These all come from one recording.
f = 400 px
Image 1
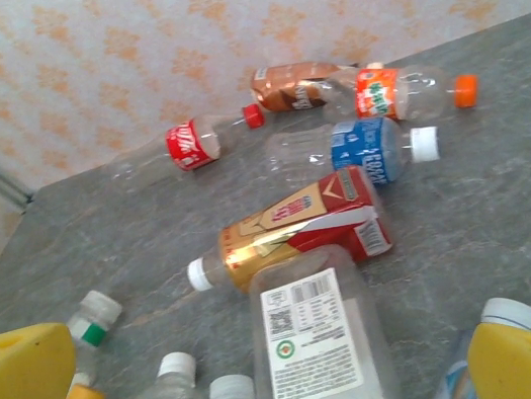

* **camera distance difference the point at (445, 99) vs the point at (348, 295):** 11.3 cm
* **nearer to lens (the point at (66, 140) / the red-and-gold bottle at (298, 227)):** the red-and-gold bottle at (298, 227)
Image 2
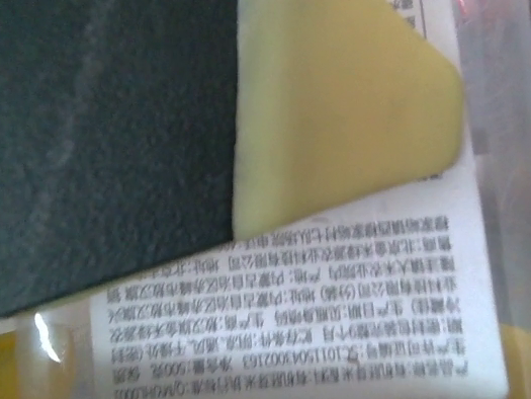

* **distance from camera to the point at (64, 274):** 4.1 cm
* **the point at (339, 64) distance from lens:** 5.1 cm
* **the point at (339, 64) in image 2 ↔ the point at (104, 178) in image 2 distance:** 3.2 cm
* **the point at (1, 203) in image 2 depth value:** 4.1 cm
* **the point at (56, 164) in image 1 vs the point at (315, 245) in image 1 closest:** the point at (315, 245) in image 1
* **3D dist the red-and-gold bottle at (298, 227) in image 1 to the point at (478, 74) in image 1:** 27.4 cm
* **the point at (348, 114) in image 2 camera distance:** 5.0 cm
